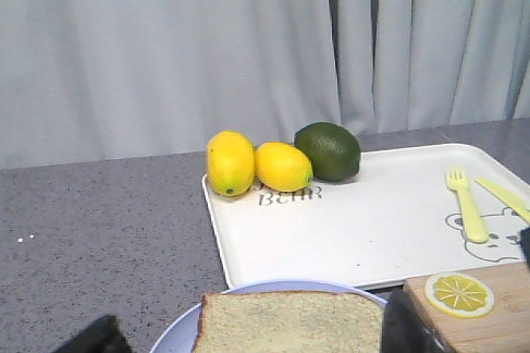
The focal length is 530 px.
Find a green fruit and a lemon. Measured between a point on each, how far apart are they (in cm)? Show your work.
Green fruit: pixel (333, 149), depth ≈ 63.7 cm
Lemon: pixel (229, 149), depth ≈ 61.9 cm
Difference across the image ≈ 12.4 cm
Depth difference = 63.7 − 61.9 = 1.8 cm
Total distance = √(difference across the image² + depth difference²) = √(12.4² + 1.8²) = 12.5 cm
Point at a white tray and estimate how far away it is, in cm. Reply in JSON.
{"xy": [377, 229], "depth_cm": 58.4}
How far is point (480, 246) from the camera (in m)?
0.553
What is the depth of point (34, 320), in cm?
47.1
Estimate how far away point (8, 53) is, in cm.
63.1
